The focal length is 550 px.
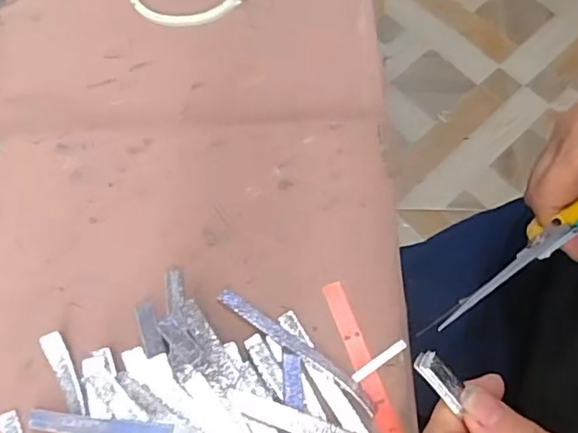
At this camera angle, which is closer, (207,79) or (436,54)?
(207,79)

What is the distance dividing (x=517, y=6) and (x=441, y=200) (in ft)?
1.824

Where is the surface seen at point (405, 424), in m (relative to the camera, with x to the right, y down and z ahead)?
(0.057, 0.103, 0.268)

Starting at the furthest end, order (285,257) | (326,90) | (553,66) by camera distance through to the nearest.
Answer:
(553,66), (326,90), (285,257)

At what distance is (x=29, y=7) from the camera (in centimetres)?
41.9

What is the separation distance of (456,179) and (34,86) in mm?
899

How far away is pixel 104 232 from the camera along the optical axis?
318 mm

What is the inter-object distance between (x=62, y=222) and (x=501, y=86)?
1111 mm

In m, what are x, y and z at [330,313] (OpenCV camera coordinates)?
(0.022, 0.052, 0.295)

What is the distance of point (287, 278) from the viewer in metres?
0.304

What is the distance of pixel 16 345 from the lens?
294 mm

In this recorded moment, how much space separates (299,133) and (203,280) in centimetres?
10.5

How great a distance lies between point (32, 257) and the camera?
0.313 m

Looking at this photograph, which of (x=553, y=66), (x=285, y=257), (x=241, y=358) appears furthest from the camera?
(x=553, y=66)

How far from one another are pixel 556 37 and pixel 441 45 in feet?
0.907

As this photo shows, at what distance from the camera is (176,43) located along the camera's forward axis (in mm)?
401

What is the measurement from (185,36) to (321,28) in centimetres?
9.7

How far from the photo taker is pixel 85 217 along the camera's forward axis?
0.321 meters

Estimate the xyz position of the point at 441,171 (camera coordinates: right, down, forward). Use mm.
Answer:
(316, -92, 1131)

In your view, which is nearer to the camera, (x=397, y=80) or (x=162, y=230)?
(x=162, y=230)

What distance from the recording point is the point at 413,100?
1200 mm

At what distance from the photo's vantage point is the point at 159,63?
0.395m

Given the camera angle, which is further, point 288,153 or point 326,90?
point 326,90
